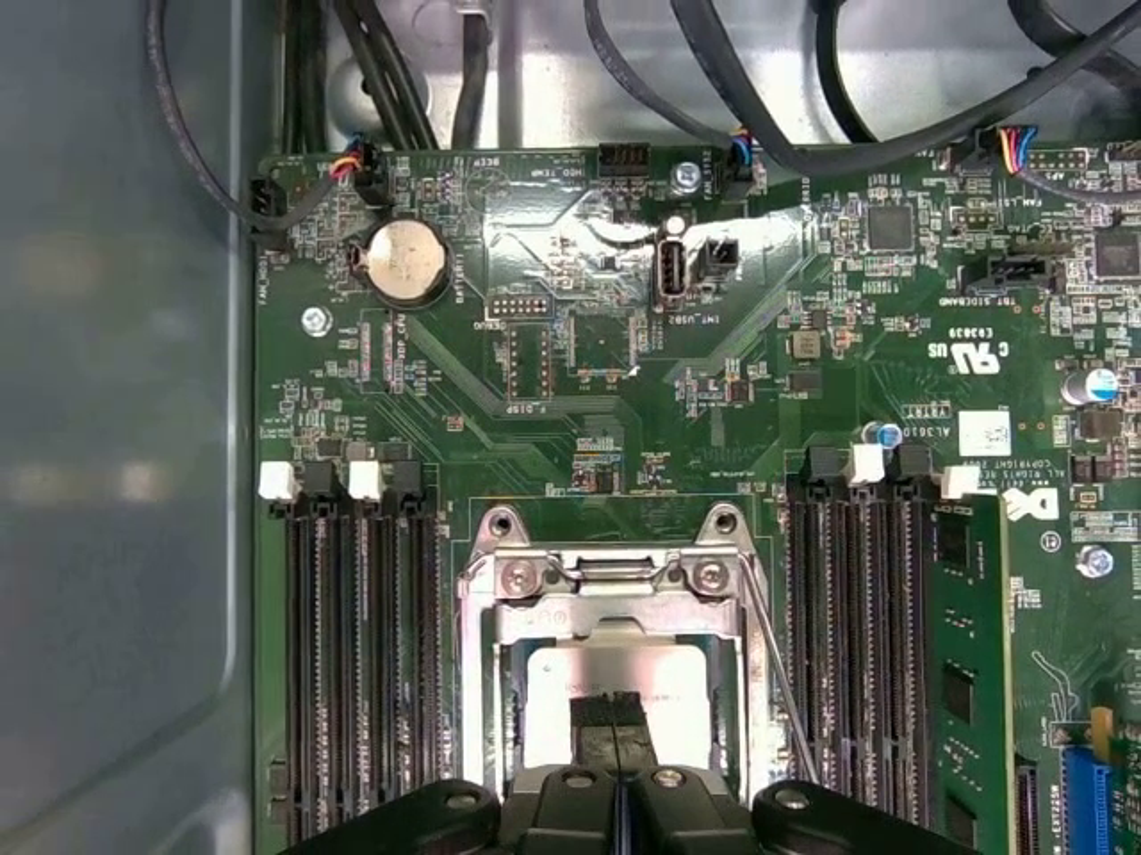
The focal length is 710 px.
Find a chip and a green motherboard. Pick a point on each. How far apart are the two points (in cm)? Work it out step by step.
Chip: pixel (888, 221), depth ≈ 17.9 cm
Green motherboard: pixel (608, 342), depth ≈ 17.9 cm
Difference across the image ≈ 7.8 cm
Depth difference = 17.9 - 17.9 = 0.0 cm
Straight-line distance = √(difference across the image² + depth difference²) = √(7.8² + 0.0²) = 7.8 cm
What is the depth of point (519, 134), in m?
0.20
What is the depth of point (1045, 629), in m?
0.17
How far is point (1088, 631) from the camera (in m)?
0.17
